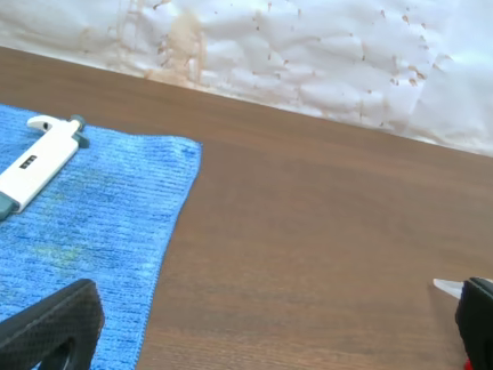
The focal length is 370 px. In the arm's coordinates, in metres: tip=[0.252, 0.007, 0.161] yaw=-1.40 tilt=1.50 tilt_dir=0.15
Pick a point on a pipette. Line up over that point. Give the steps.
Pipette: at (22, 182)
Going straight down, the gripper lands: below the image
Offset right in the image ~ -0.191 m
Offset up in the image ~ 0.177 m
Image right, in the arm's axes = (cos(yaw), sin(yaw)) = (cos(-1.40), sin(-1.40)) = (0.170, -0.985)
Image up, in the arm's axes = (-sin(yaw), cos(yaw)) = (0.985, 0.170)
Move = offset right * image right + offset up * image up = -0.191 * (0.170, -0.985) + 0.177 * (0.985, 0.170) = (0.142, 0.218) m
Target = tip + move = (0.252, 0.007) + (0.142, 0.218) = (0.394, 0.225) m
Distance to move = sqrt(0.142**2 + 0.218**2) = 0.260 m
Lined up to begin with (within 0.02 m)? 0.260 >= 0.02, so no
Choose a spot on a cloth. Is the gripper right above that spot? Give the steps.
Cloth: at (85, 243)
Going straight down, the gripper lands: below the image
Offset right in the image ~ -0.123 m
Offset up in the image ~ 0.146 m
Image right, in the arm's axes = (cos(yaw), sin(yaw)) = (cos(-1.40), sin(-1.40)) = (0.170, -0.985)
Image up, in the arm's axes = (-sin(yaw), cos(yaw)) = (0.985, 0.170)
Move = offset right * image right + offset up * image up = -0.123 * (0.170, -0.985) + 0.146 * (0.985, 0.170) = (0.123, 0.146) m
Target = tip + move = (0.252, 0.007) + (0.123, 0.146) = (0.375, 0.153) m
Distance to move = sqrt(0.123**2 + 0.146**2) = 0.191 m
Lined up (within 0.02 m)? 0.191 >= 0.02, so no
